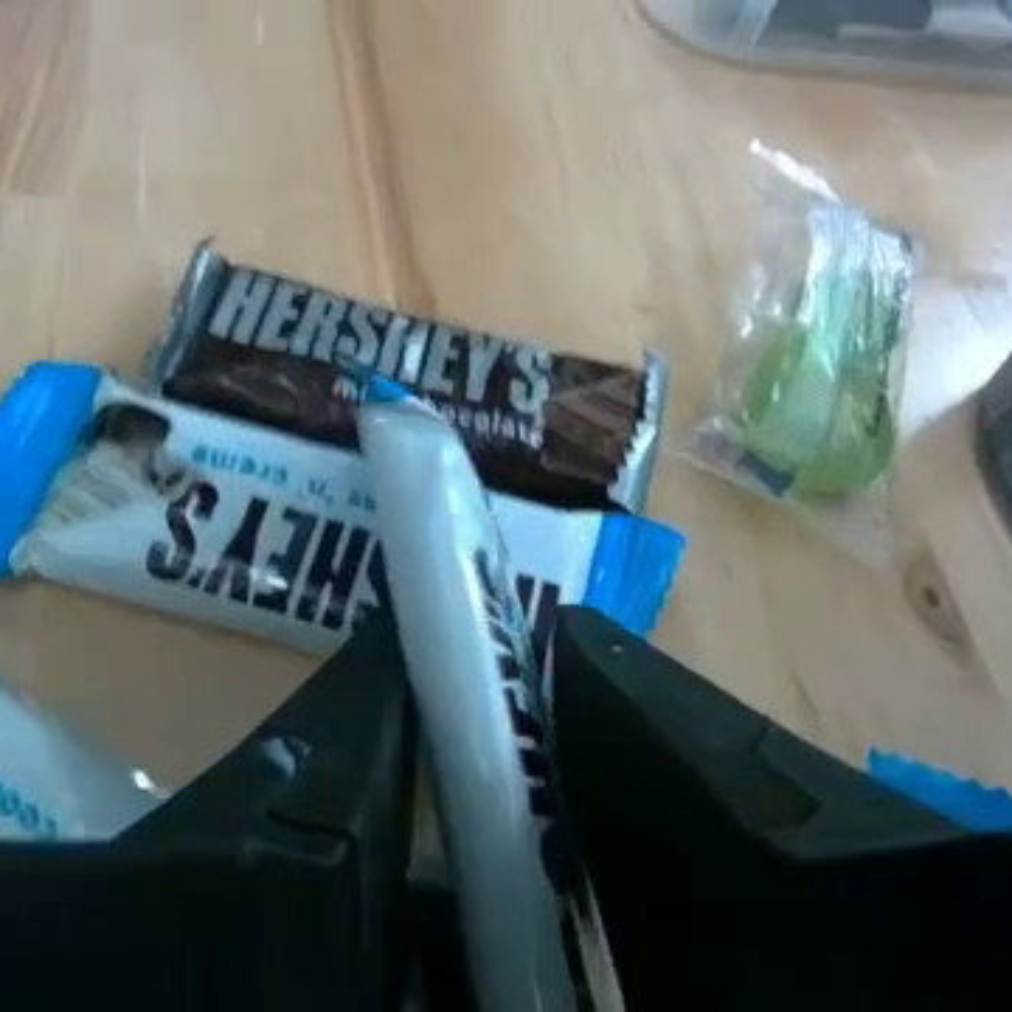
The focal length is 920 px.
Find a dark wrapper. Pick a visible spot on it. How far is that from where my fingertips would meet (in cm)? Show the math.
Where the fingertips would meet: at (504, 654), depth ≈ 10.9 cm
Dark wrapper: at (549, 411), depth ≈ 13.6 cm
Forward = object depth - fingertip depth = 13.6 - 10.9 = 2.7 cm
Right of the fingertips ≈ 0.9 cm
Down from the fingertips ≈ -3.1 cm
Distance = sqrt(forward^2 + right^2 + down^2) = sqrt(2.7^2 + 0.9^2 + (-3.1)^2) = 4.2 cm
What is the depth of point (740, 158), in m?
0.191
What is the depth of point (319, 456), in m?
0.125
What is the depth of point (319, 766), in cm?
6.7
